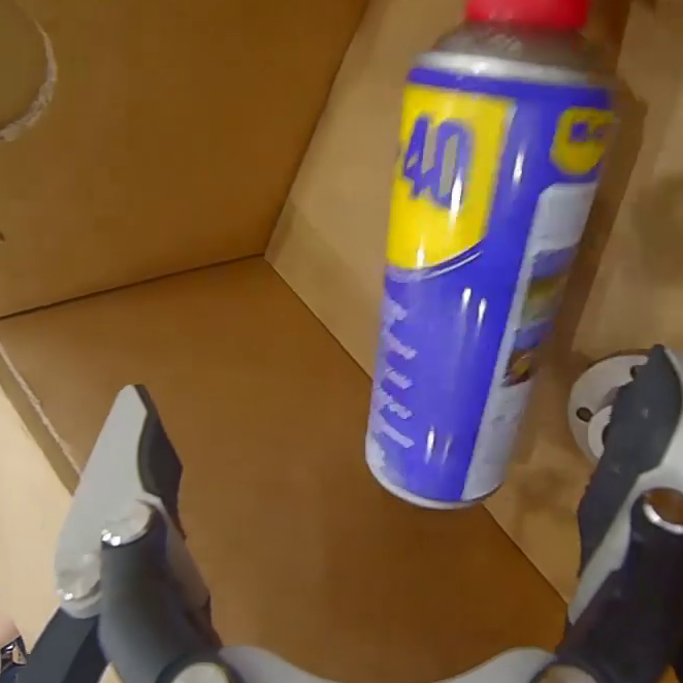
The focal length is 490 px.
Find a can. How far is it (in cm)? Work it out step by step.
Pixel: (485, 248)
Opposite edges: (395, 170), (582, 230)
Apparent size = sqrt((582 - 395)**2 + (230 - 170)**2) = 196 px
True size ~ 5.8 cm
Depth = focal length * true size / apparent size = 490 * 5.8 / 196 = 14.5 cm
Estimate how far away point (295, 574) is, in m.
0.198
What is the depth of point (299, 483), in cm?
22.3
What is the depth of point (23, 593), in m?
0.219
